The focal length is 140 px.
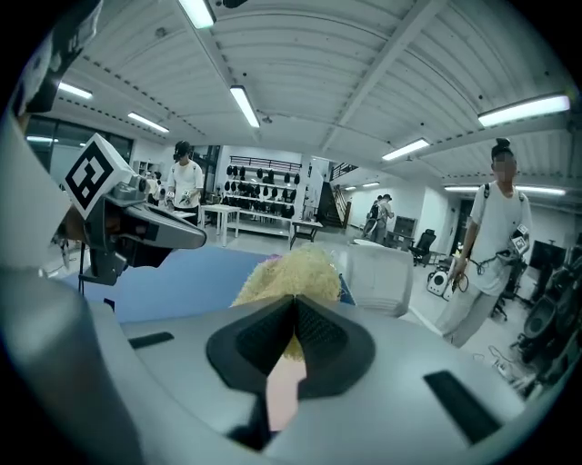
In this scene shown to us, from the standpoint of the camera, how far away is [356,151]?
10.647 ft

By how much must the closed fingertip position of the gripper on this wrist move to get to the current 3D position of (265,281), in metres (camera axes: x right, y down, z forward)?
(-0.022, -0.003, 0.016)

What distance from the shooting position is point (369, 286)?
64.7 centimetres

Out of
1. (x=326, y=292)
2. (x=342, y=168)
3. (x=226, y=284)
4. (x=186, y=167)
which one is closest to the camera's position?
(x=326, y=292)

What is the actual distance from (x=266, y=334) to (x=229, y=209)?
2.934 meters

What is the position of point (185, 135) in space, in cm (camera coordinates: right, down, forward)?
(-342.6, -287.9, 309.5)

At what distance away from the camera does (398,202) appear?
375.7cm

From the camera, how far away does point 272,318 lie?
7.8 cm

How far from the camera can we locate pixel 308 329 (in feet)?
0.282

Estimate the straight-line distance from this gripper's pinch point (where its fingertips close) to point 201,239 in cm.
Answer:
12.5

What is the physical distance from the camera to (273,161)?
4004 mm

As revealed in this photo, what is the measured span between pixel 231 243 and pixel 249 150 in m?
3.146

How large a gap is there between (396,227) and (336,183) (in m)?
2.469

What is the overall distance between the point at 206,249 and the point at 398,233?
455.5 cm

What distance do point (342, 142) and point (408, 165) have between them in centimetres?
195.0

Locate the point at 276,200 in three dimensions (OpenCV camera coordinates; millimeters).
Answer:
(-499, -732, 3557)

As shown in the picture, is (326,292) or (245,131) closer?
(326,292)

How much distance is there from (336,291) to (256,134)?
4.140 m

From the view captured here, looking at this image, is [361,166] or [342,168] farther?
[342,168]

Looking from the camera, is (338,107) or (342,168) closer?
(338,107)

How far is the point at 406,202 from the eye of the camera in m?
3.456

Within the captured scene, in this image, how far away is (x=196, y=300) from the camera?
27.2 centimetres

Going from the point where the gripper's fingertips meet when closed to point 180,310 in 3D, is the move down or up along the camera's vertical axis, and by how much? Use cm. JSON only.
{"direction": "down", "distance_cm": 13.2}

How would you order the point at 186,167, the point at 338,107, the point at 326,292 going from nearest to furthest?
the point at 326,292 < the point at 186,167 < the point at 338,107

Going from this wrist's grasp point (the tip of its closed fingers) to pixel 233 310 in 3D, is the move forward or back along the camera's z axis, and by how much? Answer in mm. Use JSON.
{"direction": "back", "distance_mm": 34}

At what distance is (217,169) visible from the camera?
4.055 meters

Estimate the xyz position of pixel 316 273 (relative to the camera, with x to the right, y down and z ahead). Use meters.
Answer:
(0.018, 0.041, 0.118)
